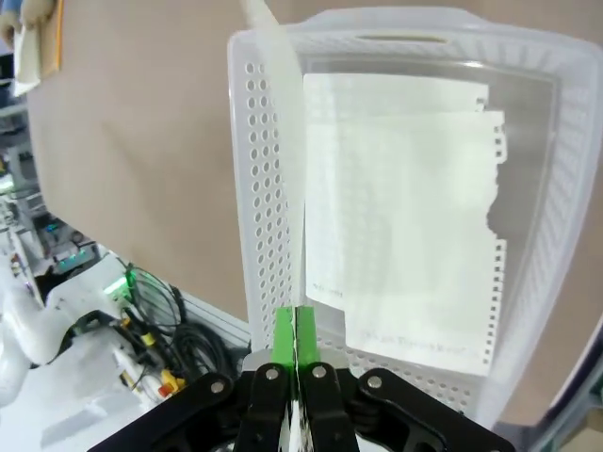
Looking through the camera, the spot at pixel 403,39 is about 16.1cm away.
Subtracting the depth of the spot at pixel 194,104 from that of the spot at pixel 111,328 gives 74.2cm.
Relative to the camera, the spot at pixel 160,42 sits at a depth of 32.9cm.
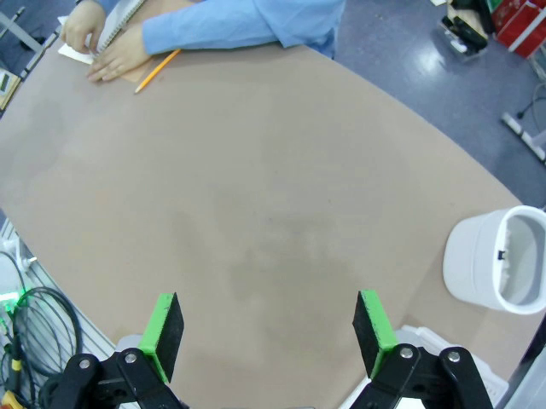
Looking through the camera, the spot at pixel 90,187 is about 47.1cm away.
Subtracting the depth of the spot at pixel 496,292 from that of the spot at pixel 181,196 gives 17.6cm.
Relative to the camera, the spot at pixel 494,149 sits at a depth of 134.8cm.
